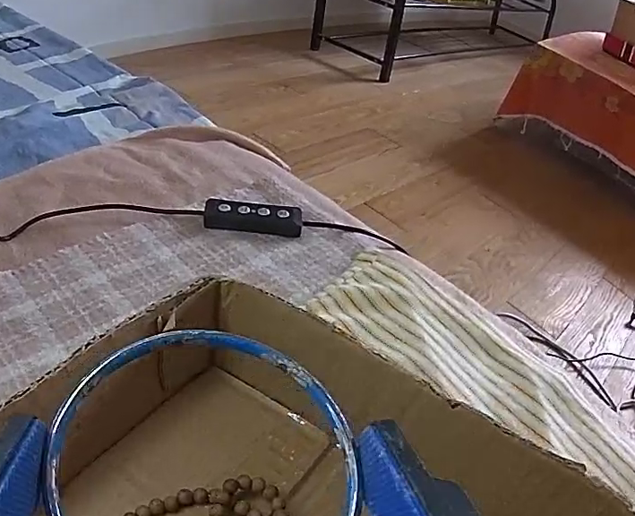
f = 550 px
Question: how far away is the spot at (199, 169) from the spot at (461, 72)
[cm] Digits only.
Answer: 177.7

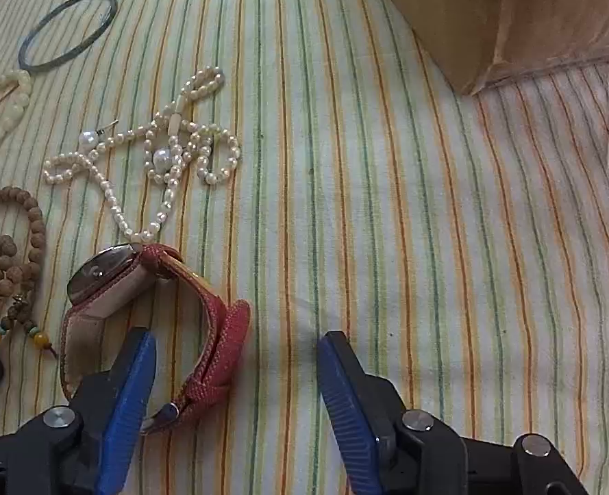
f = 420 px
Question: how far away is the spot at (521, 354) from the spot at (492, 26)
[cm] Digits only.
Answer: 9.5

